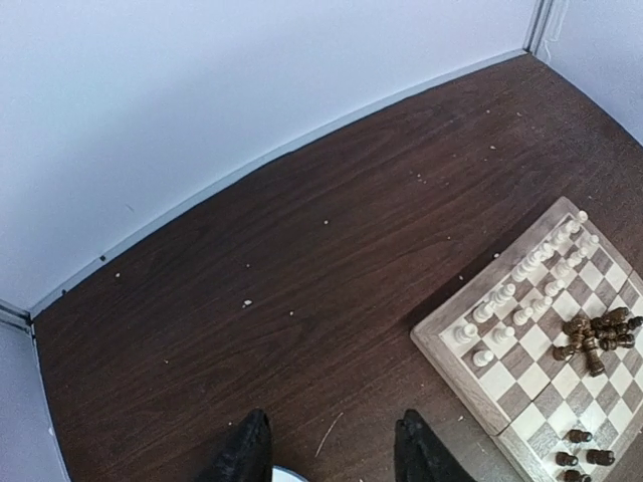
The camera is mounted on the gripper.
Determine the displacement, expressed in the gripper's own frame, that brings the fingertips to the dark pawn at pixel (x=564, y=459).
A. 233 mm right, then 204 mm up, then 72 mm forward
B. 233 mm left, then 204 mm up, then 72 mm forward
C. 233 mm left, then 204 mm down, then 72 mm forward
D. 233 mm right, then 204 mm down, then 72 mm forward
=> D
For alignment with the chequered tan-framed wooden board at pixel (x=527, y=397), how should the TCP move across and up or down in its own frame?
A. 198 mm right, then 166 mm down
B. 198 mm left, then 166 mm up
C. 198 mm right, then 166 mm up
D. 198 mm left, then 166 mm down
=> A
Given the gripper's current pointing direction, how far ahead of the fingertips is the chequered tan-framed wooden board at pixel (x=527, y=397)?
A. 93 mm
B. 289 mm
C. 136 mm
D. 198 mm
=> C
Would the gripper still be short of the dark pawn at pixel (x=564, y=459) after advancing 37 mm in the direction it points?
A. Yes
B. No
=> A
